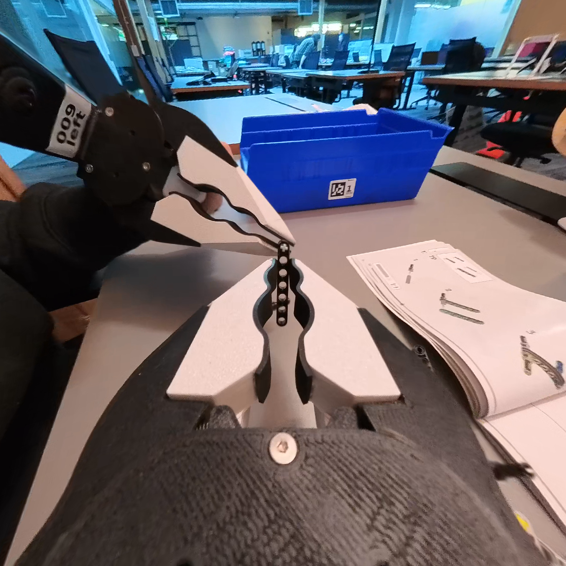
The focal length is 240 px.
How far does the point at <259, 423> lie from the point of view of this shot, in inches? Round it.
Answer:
About 6 in from the camera.
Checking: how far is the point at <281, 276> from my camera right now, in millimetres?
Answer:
The point at <281, 276> sits about 140 mm away.
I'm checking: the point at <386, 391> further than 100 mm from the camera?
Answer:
No
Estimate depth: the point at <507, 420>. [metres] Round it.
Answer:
Depth: 0.15 m.
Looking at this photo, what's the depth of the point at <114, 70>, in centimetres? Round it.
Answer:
Somewhere near 431 cm.
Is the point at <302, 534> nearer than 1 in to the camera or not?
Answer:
No
